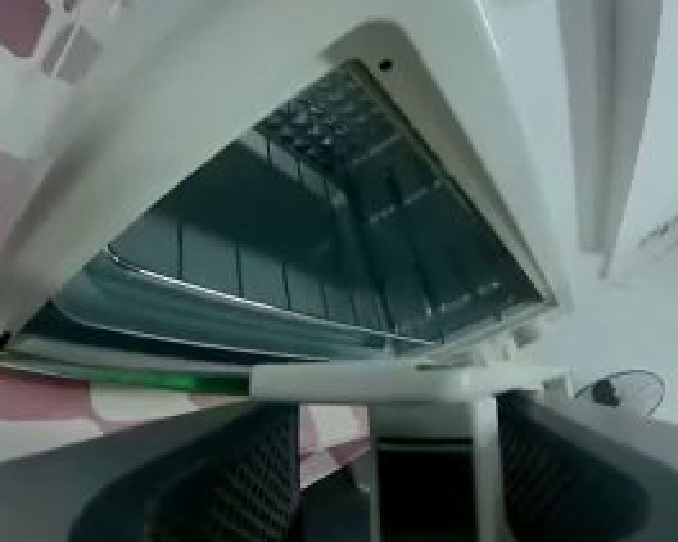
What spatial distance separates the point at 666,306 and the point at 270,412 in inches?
128.84

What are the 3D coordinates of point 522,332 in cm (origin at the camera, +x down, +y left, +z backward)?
(6.2, -17.1, -34.2)

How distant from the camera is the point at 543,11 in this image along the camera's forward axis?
0.640 meters

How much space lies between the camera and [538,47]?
72.9cm

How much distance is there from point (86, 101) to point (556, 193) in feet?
5.399

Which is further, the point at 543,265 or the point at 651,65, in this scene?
the point at 651,65

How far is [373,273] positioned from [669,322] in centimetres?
301.2

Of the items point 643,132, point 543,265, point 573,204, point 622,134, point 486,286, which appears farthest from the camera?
point 573,204

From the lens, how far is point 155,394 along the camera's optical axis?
0.772 feet

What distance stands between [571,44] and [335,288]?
0.874m

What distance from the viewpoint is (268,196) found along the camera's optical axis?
1.131ft

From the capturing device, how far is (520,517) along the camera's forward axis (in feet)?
0.253

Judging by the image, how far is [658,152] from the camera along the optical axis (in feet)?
3.334

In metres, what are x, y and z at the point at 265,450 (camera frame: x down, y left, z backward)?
(0.040, 0.016, -0.084)

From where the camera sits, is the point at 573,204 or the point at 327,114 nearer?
the point at 327,114

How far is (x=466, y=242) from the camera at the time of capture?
1.201 feet

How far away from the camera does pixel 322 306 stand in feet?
1.088

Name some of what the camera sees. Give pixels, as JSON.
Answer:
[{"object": "wire rack", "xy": [317, 206]}]
